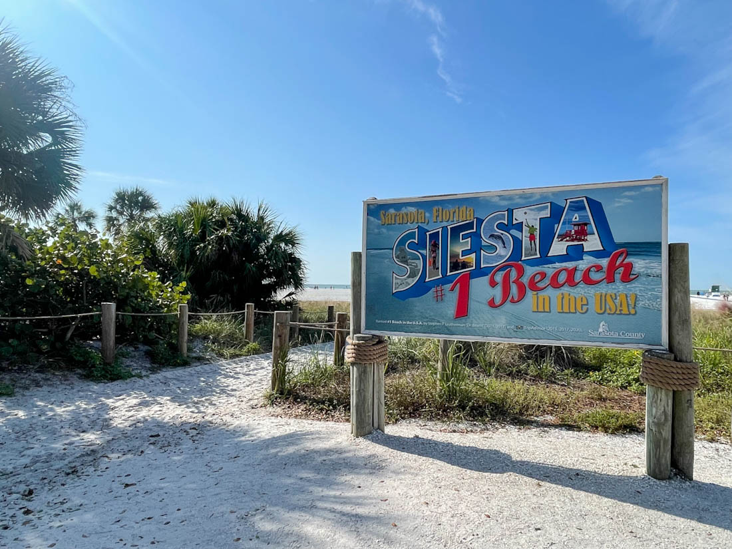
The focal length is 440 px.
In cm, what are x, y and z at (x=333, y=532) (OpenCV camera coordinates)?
(-18, 143, 242)

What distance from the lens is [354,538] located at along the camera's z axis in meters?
2.36

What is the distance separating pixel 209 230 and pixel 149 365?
20.0ft

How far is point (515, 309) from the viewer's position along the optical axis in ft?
11.7

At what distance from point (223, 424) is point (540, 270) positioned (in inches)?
143

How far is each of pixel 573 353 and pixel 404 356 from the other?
293cm

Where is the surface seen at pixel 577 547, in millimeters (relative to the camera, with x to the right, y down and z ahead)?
(1116, 1440, 2312)

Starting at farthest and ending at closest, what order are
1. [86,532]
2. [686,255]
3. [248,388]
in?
[248,388] > [686,255] > [86,532]

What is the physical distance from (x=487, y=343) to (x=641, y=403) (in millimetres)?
2403

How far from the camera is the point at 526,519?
258 centimetres

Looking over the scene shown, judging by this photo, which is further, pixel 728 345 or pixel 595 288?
pixel 728 345

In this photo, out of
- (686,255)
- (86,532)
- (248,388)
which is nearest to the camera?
(86,532)

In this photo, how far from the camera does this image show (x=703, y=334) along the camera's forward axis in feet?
27.8

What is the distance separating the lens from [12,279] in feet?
22.7

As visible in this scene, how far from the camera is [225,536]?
2.42 metres

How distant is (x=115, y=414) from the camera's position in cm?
520

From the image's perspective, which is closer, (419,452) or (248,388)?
(419,452)

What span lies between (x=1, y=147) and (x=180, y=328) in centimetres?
399

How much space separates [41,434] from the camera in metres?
4.51

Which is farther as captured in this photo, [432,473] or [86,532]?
[432,473]

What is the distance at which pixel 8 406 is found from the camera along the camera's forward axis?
5.31 m

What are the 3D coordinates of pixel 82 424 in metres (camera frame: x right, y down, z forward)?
(-3.13, 1.66, 4.84)

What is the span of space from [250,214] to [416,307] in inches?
428
